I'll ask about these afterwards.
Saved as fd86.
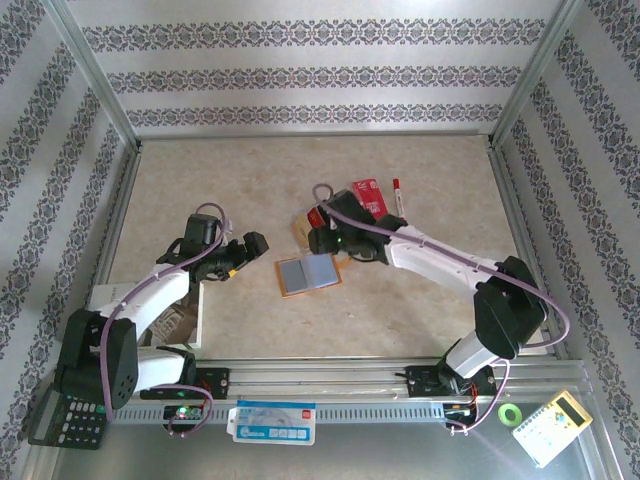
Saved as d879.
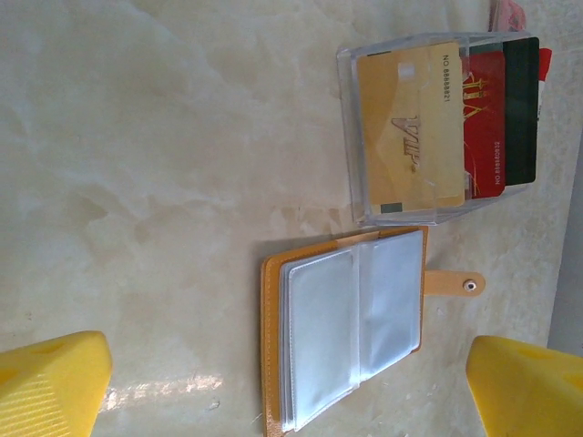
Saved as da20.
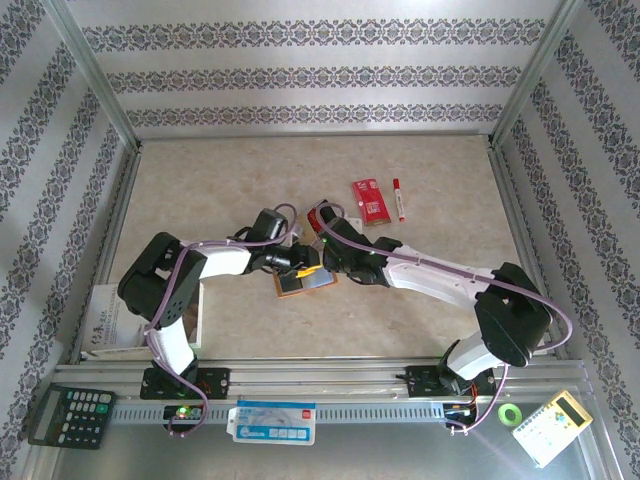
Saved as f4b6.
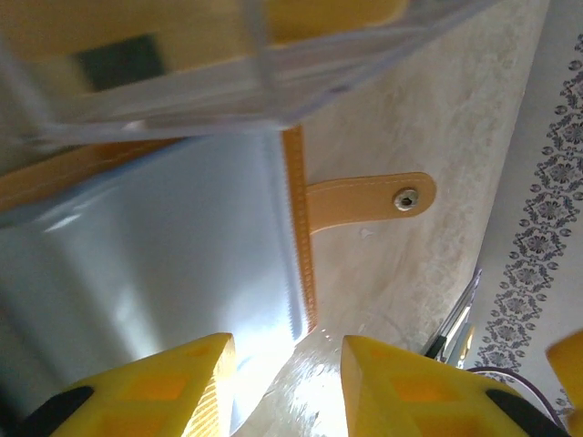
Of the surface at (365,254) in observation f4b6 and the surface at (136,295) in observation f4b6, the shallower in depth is the surface at (136,295) in observation f4b6.
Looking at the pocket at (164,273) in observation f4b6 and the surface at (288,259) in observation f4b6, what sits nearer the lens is the pocket at (164,273) in observation f4b6.
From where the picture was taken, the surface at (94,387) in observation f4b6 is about 6.4 cm away.
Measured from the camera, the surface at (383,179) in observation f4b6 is 13.9 cm away.
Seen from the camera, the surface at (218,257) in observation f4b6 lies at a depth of 9.6 cm.
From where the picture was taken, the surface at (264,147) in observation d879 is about 17.7 cm away.
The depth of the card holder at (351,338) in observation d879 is 22.4 cm.
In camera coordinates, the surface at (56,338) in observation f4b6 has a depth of 6.8 cm.
